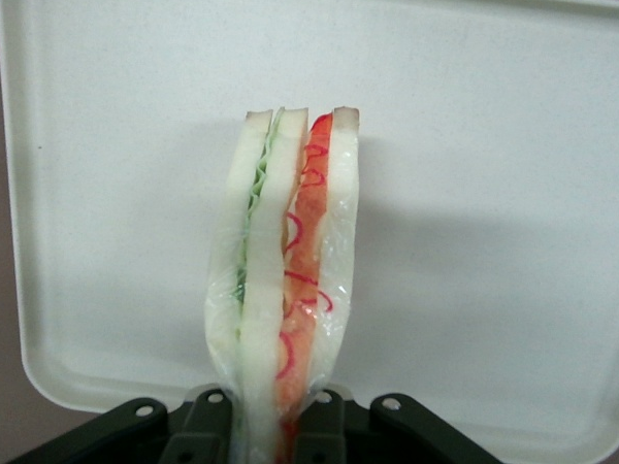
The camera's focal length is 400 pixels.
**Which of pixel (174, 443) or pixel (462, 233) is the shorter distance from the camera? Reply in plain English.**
Pixel (174, 443).

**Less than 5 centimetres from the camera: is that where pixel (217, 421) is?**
No.

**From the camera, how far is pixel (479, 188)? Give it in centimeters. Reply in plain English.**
Around 22.2 centimetres.

